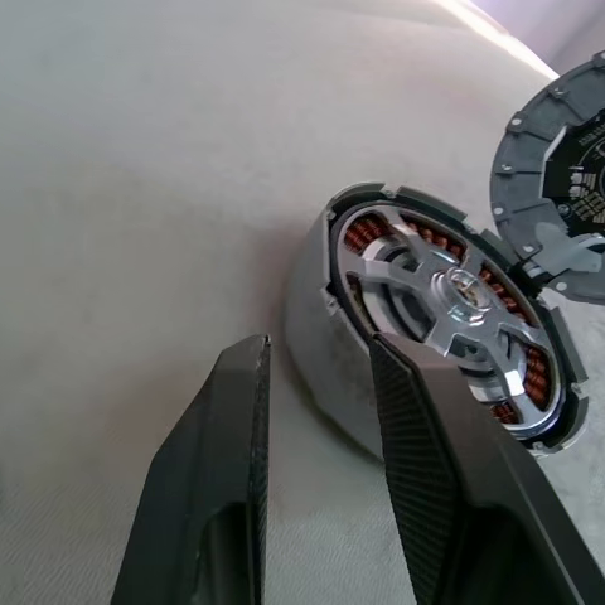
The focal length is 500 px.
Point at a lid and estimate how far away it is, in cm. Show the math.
Location: (581, 167)
Edges: (579, 67), (579, 300)
Apparent size = 300 − 67 = 233 px
True size ≈ 7.4 cm
Distance from the camera = focal length × true size ÷ apparent size = 500 × 7.4 ÷ 233 = 15.9 cm
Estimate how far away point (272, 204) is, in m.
0.19
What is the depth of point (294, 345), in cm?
13.7
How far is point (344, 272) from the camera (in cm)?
13.3
